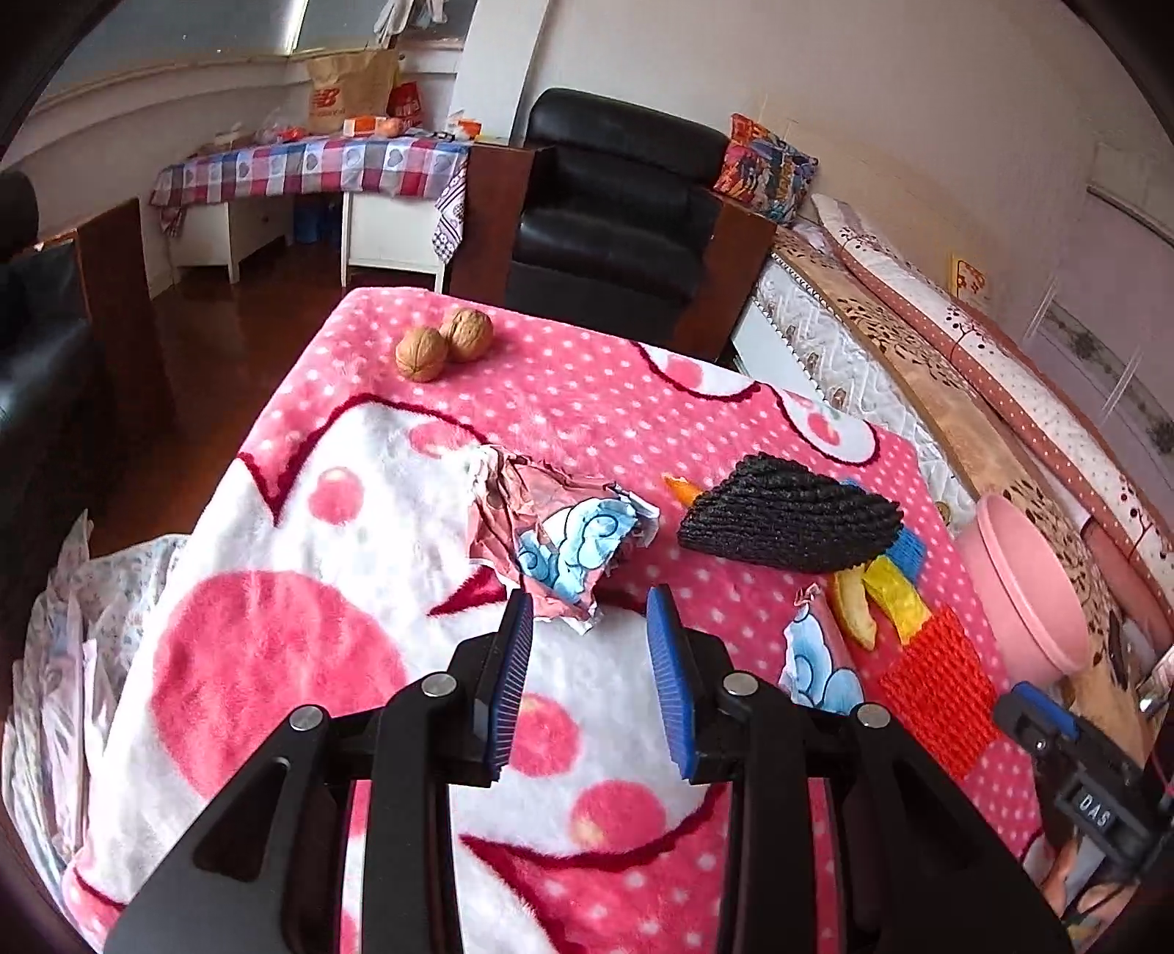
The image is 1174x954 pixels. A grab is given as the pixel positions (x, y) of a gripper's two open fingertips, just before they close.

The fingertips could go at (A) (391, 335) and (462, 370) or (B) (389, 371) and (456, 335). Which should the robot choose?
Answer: A

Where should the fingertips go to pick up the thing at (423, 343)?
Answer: [[387, 362], [499, 327]]

